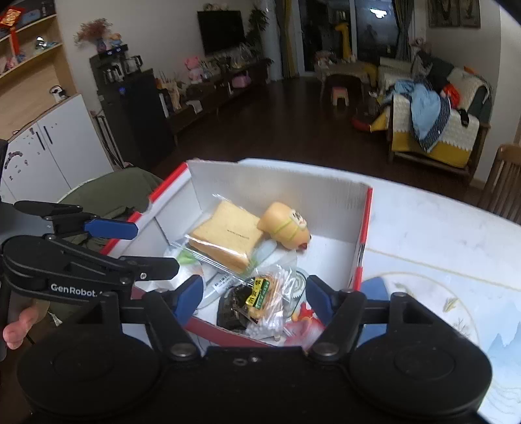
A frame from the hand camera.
Input: Tell me how wide the bread at (228, 237) is. (Unit: cm)
Output: 7.1
Input: From where this photo was taken, how far away is the bread at (228, 237), in cm?
Output: 30.1
